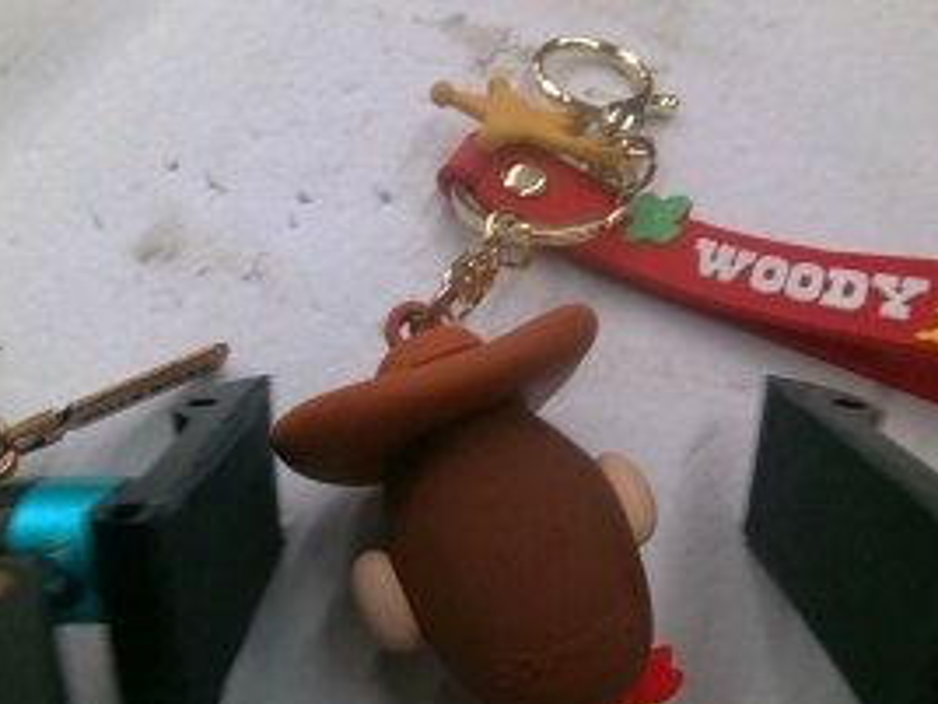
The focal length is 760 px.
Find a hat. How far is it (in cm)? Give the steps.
Pixel: (449, 376)
Edges: (285, 460), (594, 312)
Span in pixels = √((594 − 285)² + (460 − 312)²) = 343 px
Actual span ≈ 3.6 cm
Distance from the camera = focal length × actual span / span in pixels = 760 × 3.6 / 343 = 8.0 cm
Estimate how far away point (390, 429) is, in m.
0.083
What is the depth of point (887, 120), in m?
0.143
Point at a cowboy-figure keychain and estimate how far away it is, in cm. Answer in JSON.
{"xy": [502, 583], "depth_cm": 7.7}
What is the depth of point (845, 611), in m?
0.076
